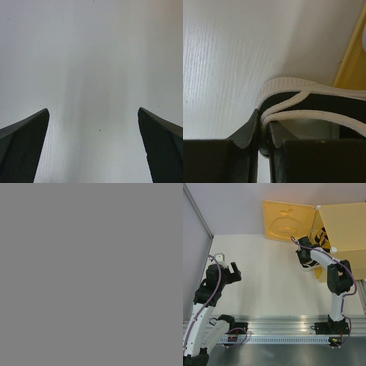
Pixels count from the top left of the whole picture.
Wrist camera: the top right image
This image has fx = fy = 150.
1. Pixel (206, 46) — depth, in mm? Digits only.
161
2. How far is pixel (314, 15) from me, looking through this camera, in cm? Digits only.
16
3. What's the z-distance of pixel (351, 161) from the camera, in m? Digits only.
0.03
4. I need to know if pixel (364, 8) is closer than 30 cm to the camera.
Yep.
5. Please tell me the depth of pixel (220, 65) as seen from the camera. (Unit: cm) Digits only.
17
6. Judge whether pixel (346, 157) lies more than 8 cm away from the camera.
Nope.
